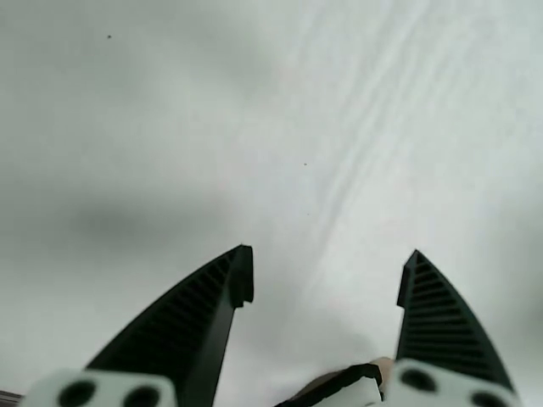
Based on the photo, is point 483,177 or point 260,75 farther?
point 483,177

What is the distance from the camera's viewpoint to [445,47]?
0.157m

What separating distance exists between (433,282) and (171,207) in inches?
4.90

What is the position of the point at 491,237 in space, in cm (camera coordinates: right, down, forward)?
(11.6, 1.8, 20.3)

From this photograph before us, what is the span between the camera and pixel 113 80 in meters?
0.158

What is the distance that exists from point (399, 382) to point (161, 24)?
0.474ft

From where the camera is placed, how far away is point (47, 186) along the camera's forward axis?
0.179 meters

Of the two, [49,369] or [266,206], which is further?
[49,369]

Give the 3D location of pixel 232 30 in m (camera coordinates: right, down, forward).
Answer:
(-0.015, -0.068, 0.151)

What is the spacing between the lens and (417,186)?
0.612 feet

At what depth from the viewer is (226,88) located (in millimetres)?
161

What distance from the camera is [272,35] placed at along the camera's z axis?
15.2cm

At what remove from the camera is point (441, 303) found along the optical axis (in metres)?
0.098

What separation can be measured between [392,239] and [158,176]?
122 mm

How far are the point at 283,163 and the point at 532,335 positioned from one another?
0.199 m

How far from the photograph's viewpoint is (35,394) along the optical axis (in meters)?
0.069

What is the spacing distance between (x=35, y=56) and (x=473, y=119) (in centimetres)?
18.6

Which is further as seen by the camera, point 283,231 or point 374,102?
point 283,231

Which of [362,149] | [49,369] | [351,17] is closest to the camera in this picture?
[351,17]

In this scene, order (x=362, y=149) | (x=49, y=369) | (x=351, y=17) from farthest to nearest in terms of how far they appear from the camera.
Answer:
(x=49, y=369) → (x=362, y=149) → (x=351, y=17)

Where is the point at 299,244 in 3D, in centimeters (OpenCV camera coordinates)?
(1.5, 2.1, 20.0)

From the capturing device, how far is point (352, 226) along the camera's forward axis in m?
0.196
